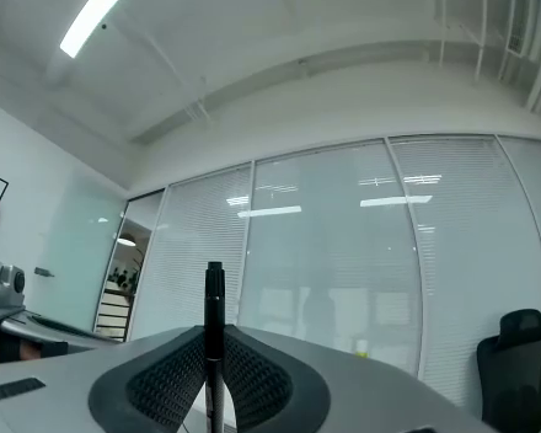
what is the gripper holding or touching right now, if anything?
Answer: a thin black marker or pen
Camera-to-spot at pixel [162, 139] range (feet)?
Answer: 8.0
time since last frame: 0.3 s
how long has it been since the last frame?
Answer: 0.3 s
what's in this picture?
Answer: a wide-angle view of an office-like room with glass partitions and blinds, a black chair on the right, and a gripper with a black pen-like object upright between its fingers in the foreground.
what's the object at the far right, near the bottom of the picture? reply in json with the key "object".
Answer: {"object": "black chair"}
